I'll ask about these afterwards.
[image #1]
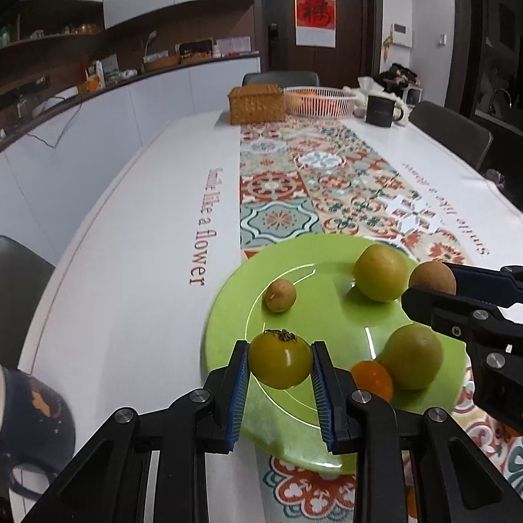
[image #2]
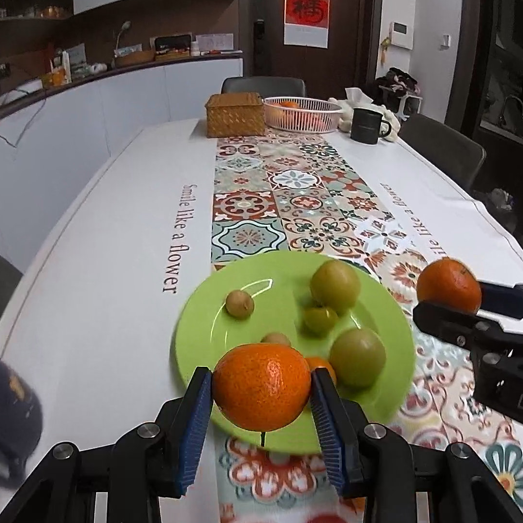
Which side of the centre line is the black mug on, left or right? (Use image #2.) right
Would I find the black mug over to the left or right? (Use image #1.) right
